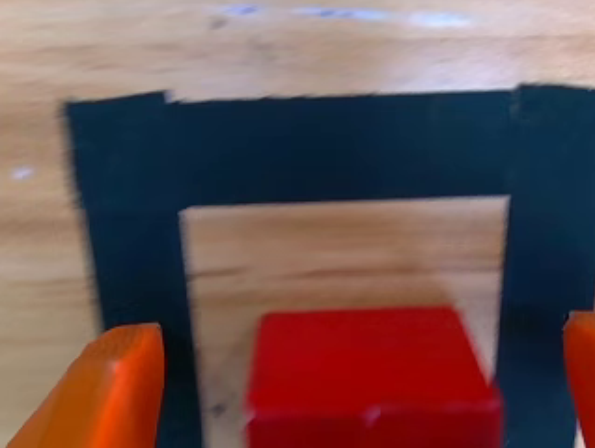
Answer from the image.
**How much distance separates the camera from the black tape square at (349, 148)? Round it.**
about 14 centimeters

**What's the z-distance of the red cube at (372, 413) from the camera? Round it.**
about 11 centimeters

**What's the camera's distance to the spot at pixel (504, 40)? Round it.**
about 13 centimeters

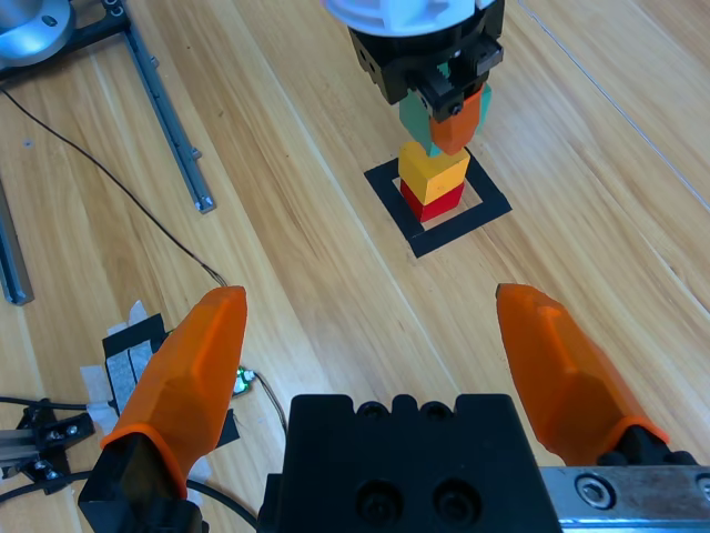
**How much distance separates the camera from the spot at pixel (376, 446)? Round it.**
about 7 centimeters

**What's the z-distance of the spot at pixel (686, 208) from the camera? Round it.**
about 39 centimeters

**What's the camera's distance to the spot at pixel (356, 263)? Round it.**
about 40 centimeters

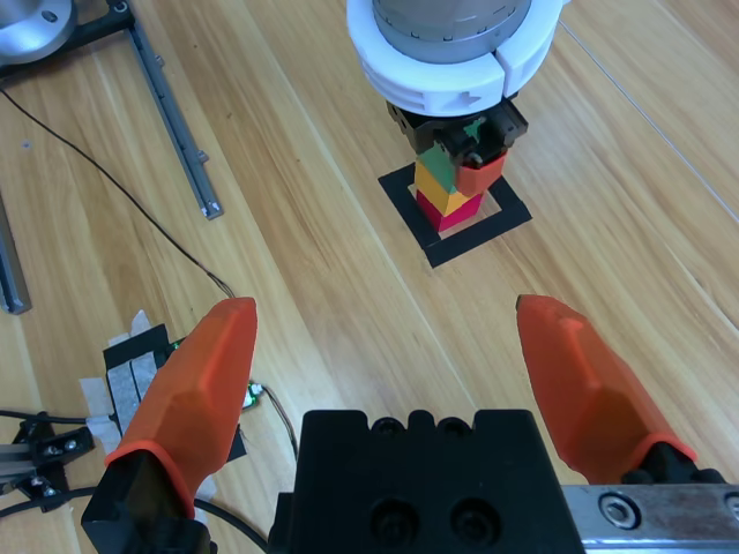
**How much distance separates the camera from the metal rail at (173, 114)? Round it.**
about 44 centimeters

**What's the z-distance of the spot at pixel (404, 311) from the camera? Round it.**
about 38 centimeters

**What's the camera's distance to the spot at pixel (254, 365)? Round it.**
about 37 centimeters

